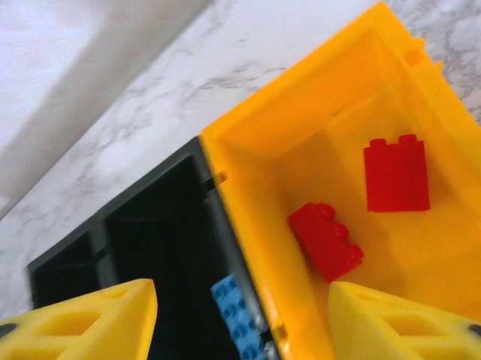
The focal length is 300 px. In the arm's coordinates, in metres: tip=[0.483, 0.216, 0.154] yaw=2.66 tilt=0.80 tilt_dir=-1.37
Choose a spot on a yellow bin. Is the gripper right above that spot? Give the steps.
Yellow bin: at (301, 121)
Going straight down, the gripper lands at: (335, 264)
Error right in the picture: about -0.019 m
Error up in the picture: about 0.094 m
Picture right, in the arm's axes = (cos(yaw), sin(yaw)) = (cos(2.66), sin(2.66)) = (-0.886, 0.463)
Picture up, in the arm's axes = (-sin(yaw), cos(yaw)) = (-0.463, -0.886)
Move = error right * picture right + error up * picture up = -0.019 * (-0.886, 0.463) + 0.094 * (-0.463, -0.886) = (-0.027, -0.092) m
New position = tip + move = (0.483, 0.216) + (-0.027, -0.092) = (0.456, 0.124) m
Distance to move = sqrt((-0.027)^2 + (-0.092)^2) = 0.096 m
Lined up (within 0.02 m)? 0.096 >= 0.02, so no
